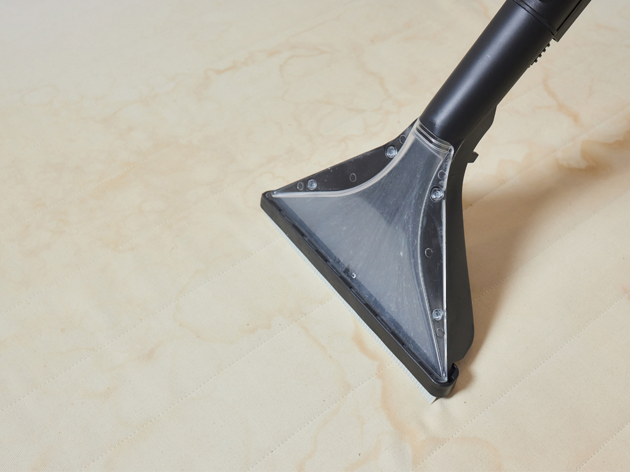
Estimate the actual length of the black rubber edge at x=358, y=303. (in cm) Just the number. 22.0
Give me the range from the camera to the black rubber edge at x=358, y=303. (in cm) Just the number. 68.6
